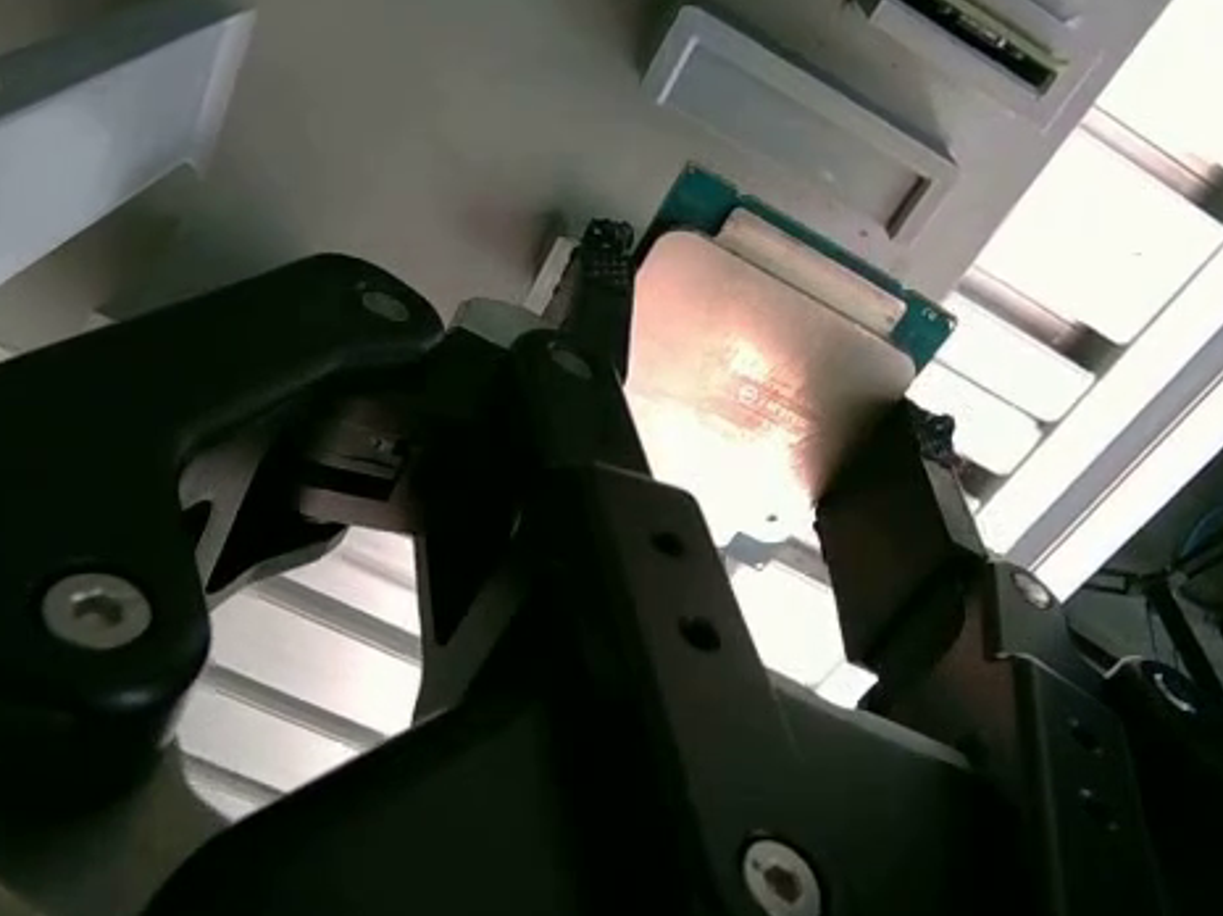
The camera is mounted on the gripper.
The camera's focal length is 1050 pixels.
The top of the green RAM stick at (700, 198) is 7.1 centimetres above the table.
